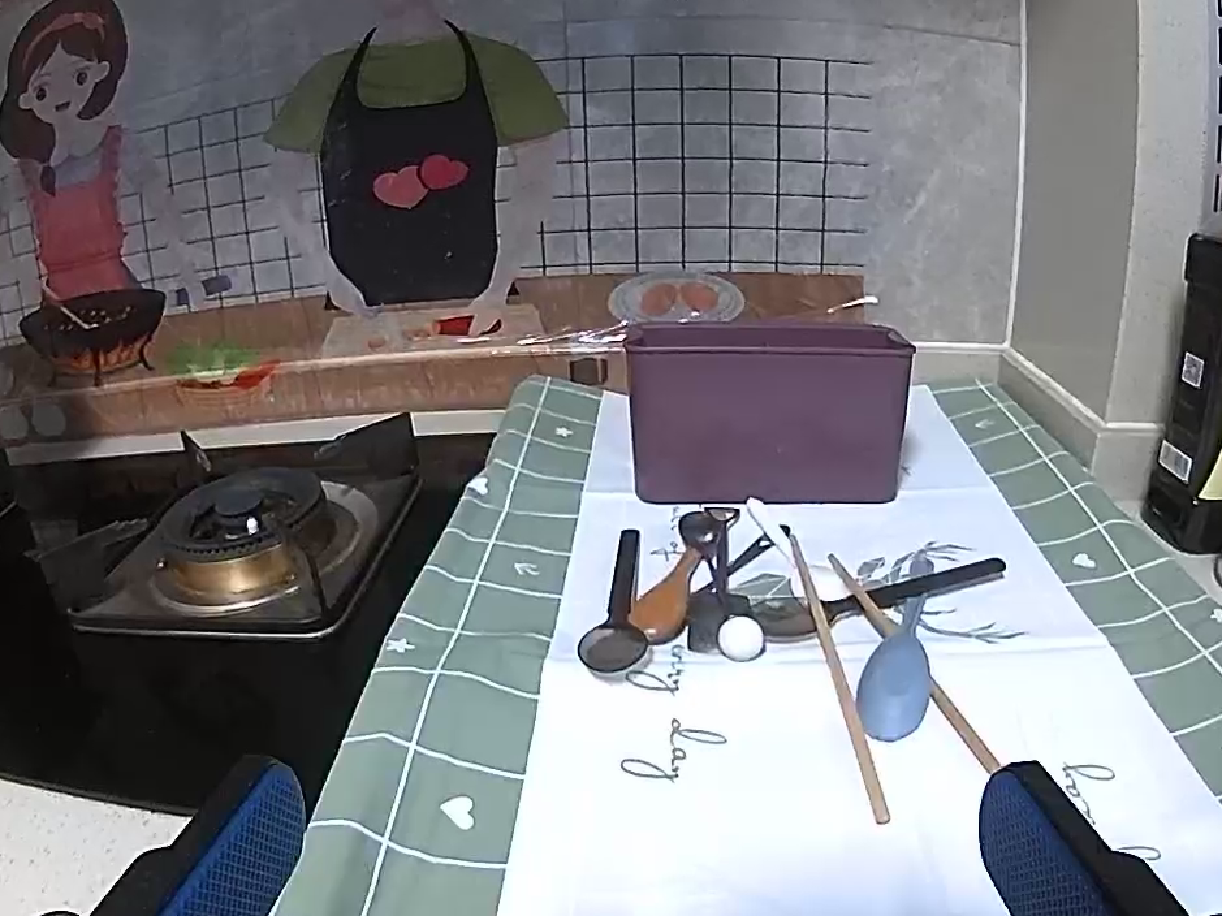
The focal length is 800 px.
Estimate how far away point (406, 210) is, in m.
0.654
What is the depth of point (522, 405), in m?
0.650
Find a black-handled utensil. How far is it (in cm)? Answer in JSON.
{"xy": [935, 582], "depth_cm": 43.4}
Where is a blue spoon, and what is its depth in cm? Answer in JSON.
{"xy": [896, 679], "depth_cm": 35.5}
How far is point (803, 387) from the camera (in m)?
0.502
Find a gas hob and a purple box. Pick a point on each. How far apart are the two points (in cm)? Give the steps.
Gas hob: pixel (233, 543), depth ≈ 44.7 cm
Purple box: pixel (768, 423), depth ≈ 51.5 cm
Offset in the image plane ≈ 34.2 cm
Depth offset = 51.5 − 44.7 = 6.8 cm
Total distance = √(offset in the image plane² + depth offset²) = √(34.2² + 6.8²) = 34.9 cm
